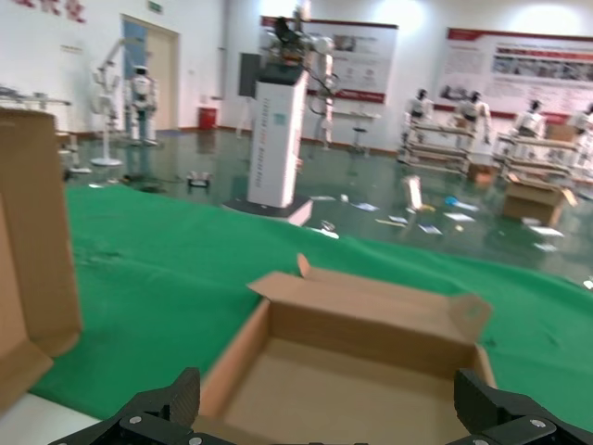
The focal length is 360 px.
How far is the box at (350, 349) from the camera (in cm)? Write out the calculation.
True size ≈ 26.5 cm
Opposite edges: (226, 349), (483, 349)
Apparent size = 483 - 226 = 257 px
Depth = focal length × true size / apparent size = 360 × 26.5 / 257 = 37.1 cm
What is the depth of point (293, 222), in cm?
249.2
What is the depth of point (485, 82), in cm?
560.4
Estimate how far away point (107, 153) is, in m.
4.49
